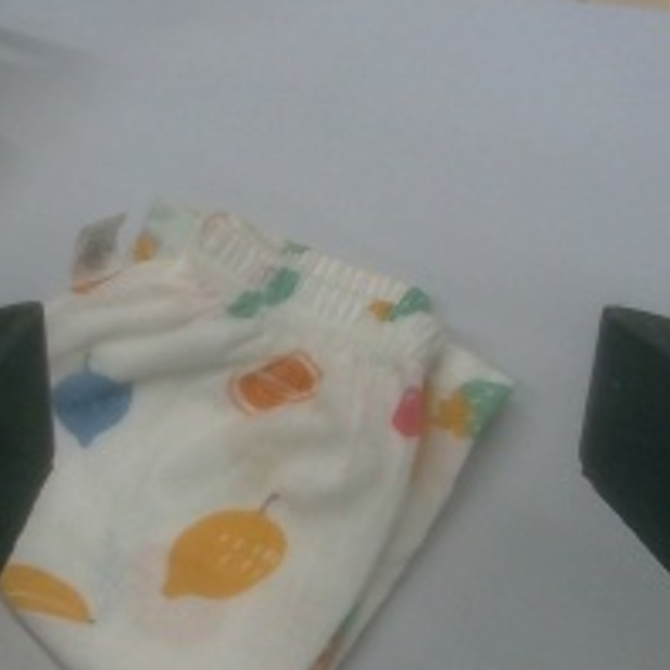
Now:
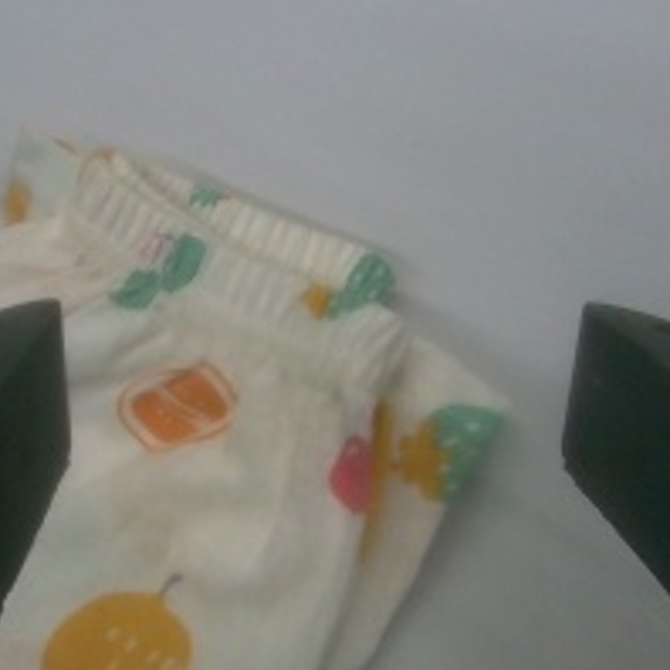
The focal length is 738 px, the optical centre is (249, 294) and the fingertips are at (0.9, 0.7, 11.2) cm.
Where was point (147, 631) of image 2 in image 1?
[251, 533]
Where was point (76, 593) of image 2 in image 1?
[194, 512]
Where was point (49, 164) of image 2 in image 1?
[176, 220]
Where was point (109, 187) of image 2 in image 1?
[227, 236]
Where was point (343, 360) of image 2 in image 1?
[401, 344]
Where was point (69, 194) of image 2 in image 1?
[192, 241]
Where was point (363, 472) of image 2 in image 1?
[417, 412]
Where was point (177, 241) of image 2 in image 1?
[278, 272]
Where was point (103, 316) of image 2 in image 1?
[219, 322]
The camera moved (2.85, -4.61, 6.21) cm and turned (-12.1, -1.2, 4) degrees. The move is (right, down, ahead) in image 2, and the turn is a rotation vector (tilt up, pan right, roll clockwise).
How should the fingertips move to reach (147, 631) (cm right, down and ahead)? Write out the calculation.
Match in image 1: (251, 533)
Lens distortion: small
Corrected for the turn = (251, 533) rotated by (12.1, 1.2, -4) degrees = (277, 369)
Disparity in y = 369 - 631 = -262 px
Pixels from centre = 369 - 294 = 75 px
Depth = (focal length × move down - pixels from centre × move ahead) / disparity = (738 × (-4.61) - 75 × 6.21) / (-262) = (-3402.18 - 465.75) / (-262) = -3867.93 / (-262) = 14.8 cm
Right of the camera = (x - centre x) × depth / focal length = (147 - 249) × 14.8 / 738 = -2.0 cm
Down from the camera = (y - centre y) × depth / focal length = (631 - 294) × 14.8 / 738 = 6.8 cm
Offset = (right, down, depth) - fingertips = (-2.0, 6.8, 14.8) - (0.9, 0.7, 11.2) = (-2.9, 6.1, 3.6) cm
Is that point where the fingertips would close? no
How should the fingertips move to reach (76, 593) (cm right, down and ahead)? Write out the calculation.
Match in image 1: (194, 512)
Lens distortion: small
Corrected for the turn = (194, 512) rotated by (12.1, 1.2, -4) degrees = (221, 353)
Disparity in y = 353 - 593 = -240 px
Pixels from centre = 353 - 294 = 59 px
Depth = (focal length × move down - pixels from centre × move ahead) / disparity = (738 × (-4.61) - 59 × 6.21) / (-240) = (-3402.18 - 366.39) / (-240) = -3768.57 / (-240) = 15.7 cm
Right of the camera = (x - centre x) × depth / focal length = (76 - 249) × 15.7 / 738 = -3.7 cm
Down from the camera = (y - centre y) × depth / focal length = (593 - 294) × 15.7 / 738 = 6.4 cm
Offset = (right, down, depth) - fingertips = (-3.7, 6.4, 15.7) - (0.9, 0.7, 11.2) = (-4.6, 5.7, 4.5) cm
Is that point where the fingertips would close? no
